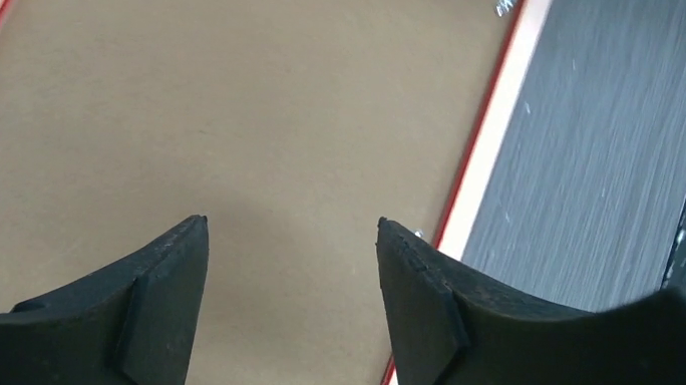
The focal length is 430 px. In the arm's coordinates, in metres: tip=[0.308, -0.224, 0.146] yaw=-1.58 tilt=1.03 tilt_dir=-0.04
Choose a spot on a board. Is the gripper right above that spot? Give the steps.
Board: at (226, 82)
Going straight down, the gripper lands at: (284, 235)
Gap right in the image ≈ -0.038 m
Gap up in the image ≈ 0.097 m
Image right, in the arm's axes = (cos(yaw), sin(yaw)) = (cos(-1.58), sin(-1.58)) = (-0.009, -1.000)
Image up, in the arm's axes = (-sin(yaw), cos(yaw)) = (1.000, -0.009)
Move = gap right * image right + gap up * image up = -0.038 * (-0.009, -1.000) + 0.097 * (1.000, -0.009) = (0.097, 0.037) m
New position = tip + move = (0.308, -0.224) + (0.097, 0.037) = (0.405, -0.187) m
Length of the move = sqrt(0.097^2 + 0.037^2) = 0.104 m
Lined up (within 0.02 m)? 0.104 >= 0.02, so no
